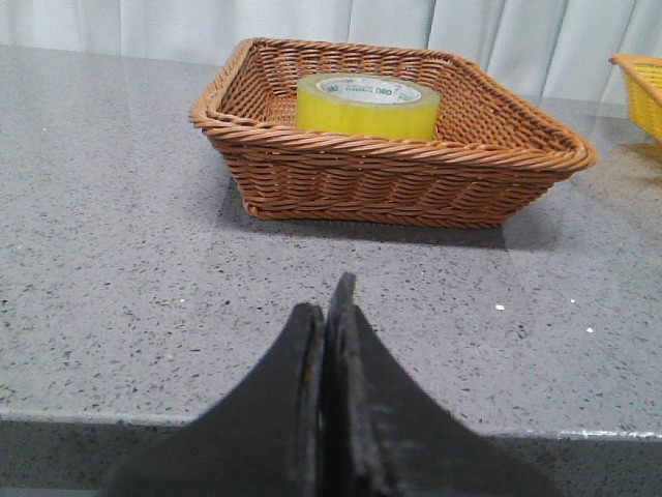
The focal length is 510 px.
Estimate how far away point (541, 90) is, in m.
0.782
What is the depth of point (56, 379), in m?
0.191
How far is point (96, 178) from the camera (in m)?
0.351
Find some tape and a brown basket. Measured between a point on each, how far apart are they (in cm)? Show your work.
Tape: pixel (336, 103), depth ≈ 35.2 cm
Brown basket: pixel (498, 152), depth ≈ 27.8 cm
Offset across the image ≈ 9.8 cm
Depth offset = 35.2 - 27.8 = 7.4 cm
Distance = sqrt(offset across the image^2 + depth offset^2) = sqrt(9.8^2 + 7.4^2) = 12.3 cm
